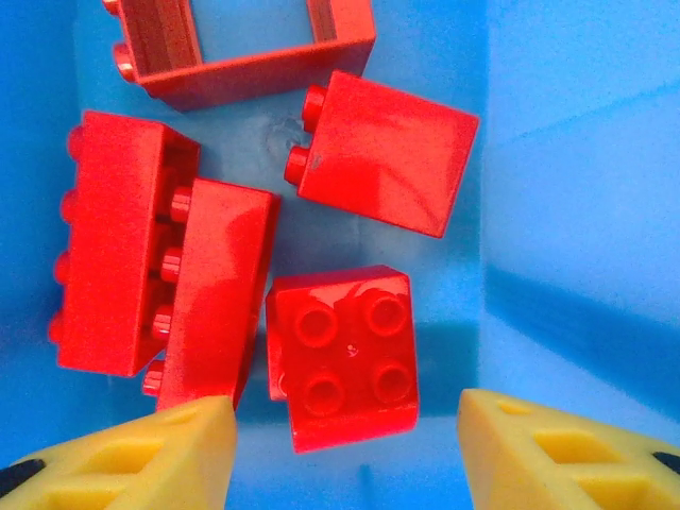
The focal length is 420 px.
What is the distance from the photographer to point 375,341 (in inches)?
3.83

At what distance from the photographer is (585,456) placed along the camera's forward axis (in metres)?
0.070

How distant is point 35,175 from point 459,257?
12.2cm

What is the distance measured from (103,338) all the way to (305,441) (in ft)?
0.186

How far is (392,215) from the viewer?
0.104 m

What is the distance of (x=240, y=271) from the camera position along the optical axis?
0.103 m

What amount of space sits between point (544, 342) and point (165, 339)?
98 mm

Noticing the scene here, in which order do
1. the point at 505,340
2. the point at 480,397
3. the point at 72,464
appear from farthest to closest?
the point at 505,340, the point at 480,397, the point at 72,464

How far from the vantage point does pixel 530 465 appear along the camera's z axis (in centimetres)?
6.0

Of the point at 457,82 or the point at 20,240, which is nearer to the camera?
the point at 20,240

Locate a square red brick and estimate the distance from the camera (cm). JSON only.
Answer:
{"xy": [342, 356], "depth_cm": 9.7}

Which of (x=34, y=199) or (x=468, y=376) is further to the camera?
(x=468, y=376)

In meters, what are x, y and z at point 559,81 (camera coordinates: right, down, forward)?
(0.051, -0.041, 0.097)

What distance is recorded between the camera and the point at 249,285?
10.4cm

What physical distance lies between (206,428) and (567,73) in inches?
4.25

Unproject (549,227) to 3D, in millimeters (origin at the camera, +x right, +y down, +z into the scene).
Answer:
(51, -7, 102)

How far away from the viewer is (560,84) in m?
0.097

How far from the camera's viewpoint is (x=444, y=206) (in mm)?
104
